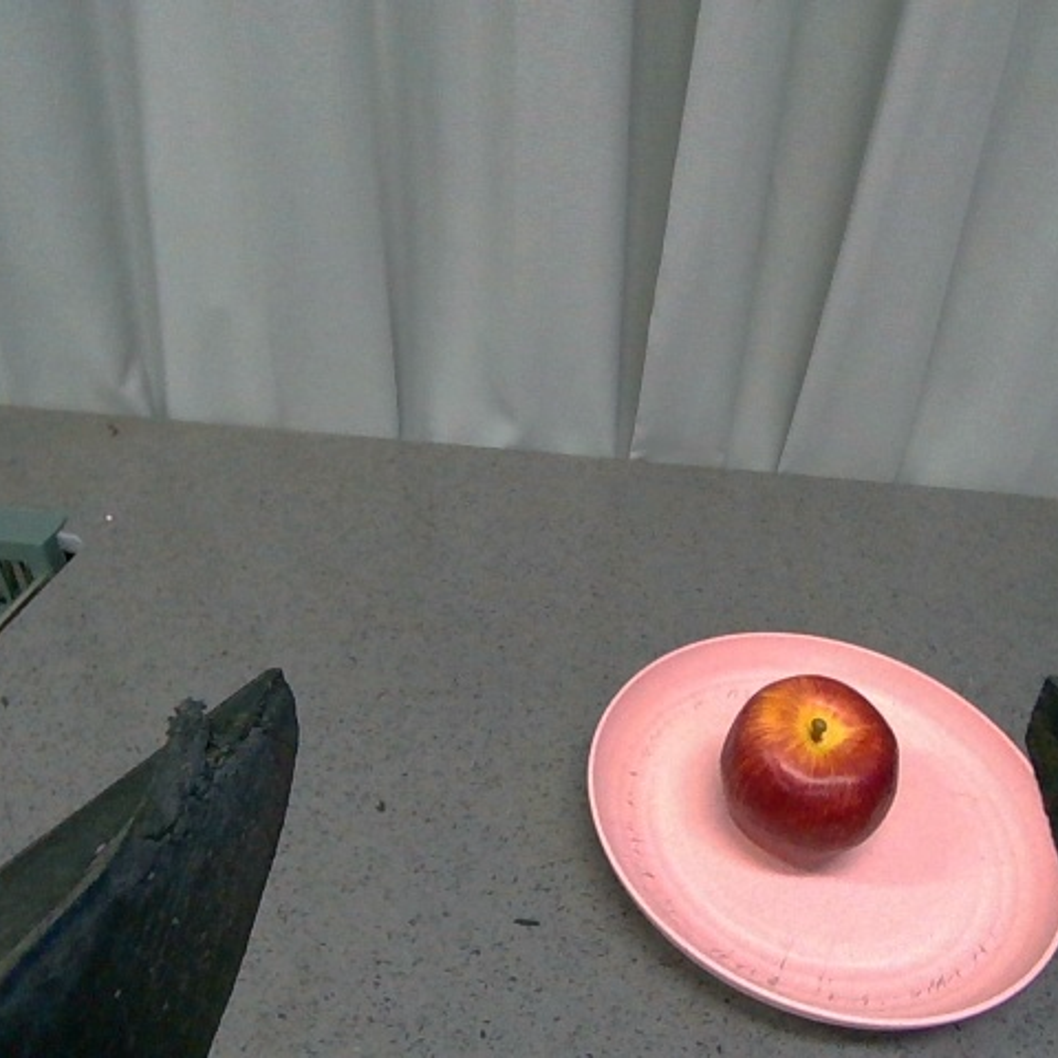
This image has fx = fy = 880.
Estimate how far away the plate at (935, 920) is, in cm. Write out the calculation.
True size: about 22.1 cm
Edge pixels: (602, 717), (1056, 944)
Apparent size = sqrt((1056 - 602)^2 + (944 - 717)^2) = 508 px
Distance from the camera = focal length * true size / apparent size = 880 * 22.1 / 508 = 38.3 cm
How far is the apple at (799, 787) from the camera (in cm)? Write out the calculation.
True size: about 8.2 cm
Edge pixels: (768, 851), (849, 688)
Apparent size = sqrt((849 - 768)^2 + (851 - 688)^2) = 182 px
Distance from the camera = focal length * true size / apparent size = 880 * 8.2 / 182 = 39.6 cm
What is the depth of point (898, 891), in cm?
40.1
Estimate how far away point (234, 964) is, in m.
0.086
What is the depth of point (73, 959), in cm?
6.2
